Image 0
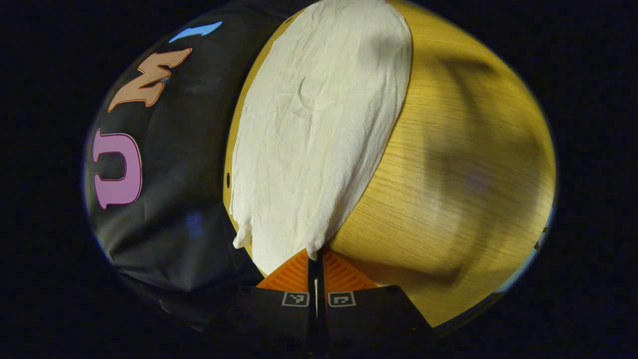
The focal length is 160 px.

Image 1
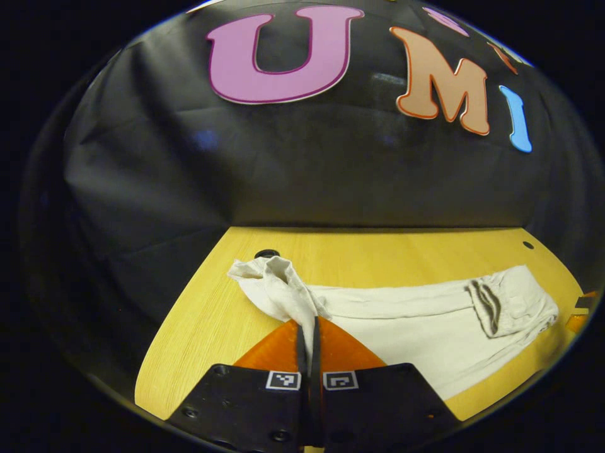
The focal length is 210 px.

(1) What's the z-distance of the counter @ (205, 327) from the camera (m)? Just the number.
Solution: 0.242
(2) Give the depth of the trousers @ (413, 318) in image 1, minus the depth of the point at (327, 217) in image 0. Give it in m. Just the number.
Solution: 0.121
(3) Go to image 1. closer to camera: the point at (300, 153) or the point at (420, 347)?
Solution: point at (420, 347)
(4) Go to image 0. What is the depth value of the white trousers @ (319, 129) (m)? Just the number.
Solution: 0.123
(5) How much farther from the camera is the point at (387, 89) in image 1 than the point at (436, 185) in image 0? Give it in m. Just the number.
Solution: 0.204
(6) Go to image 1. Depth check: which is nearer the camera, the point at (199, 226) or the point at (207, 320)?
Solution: point at (207, 320)
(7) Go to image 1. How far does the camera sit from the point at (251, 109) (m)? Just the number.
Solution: 0.307
